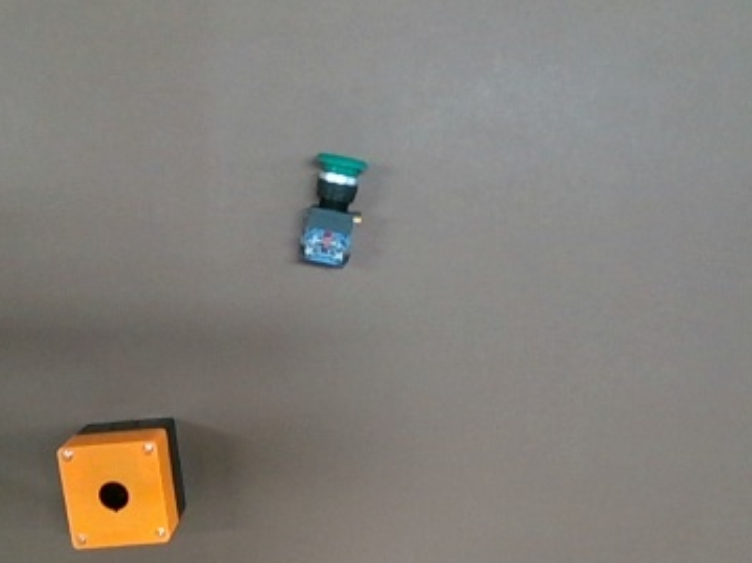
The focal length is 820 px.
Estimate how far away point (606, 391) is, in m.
0.64
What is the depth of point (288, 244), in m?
0.61
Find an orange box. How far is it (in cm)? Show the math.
Position in the image: (120, 471)
Edge pixels: (63, 491), (180, 478)
Size in the image = sqrt((180 - 63)^2 + (491 - 478)^2) = 118 px
True size: about 8.4 cm
Depth = focal length * true size / size in the image = 820 * 8.4 / 118 = 58.4 cm
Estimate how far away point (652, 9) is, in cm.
57.9
